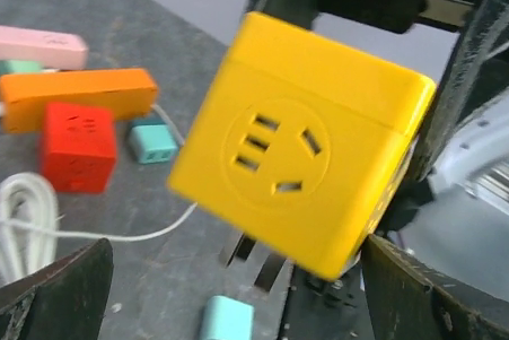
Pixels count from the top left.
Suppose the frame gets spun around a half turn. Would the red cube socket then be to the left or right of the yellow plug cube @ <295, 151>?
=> right
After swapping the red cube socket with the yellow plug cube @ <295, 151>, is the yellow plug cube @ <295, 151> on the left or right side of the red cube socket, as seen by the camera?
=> left
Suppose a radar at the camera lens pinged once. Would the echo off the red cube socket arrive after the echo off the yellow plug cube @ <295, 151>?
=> yes
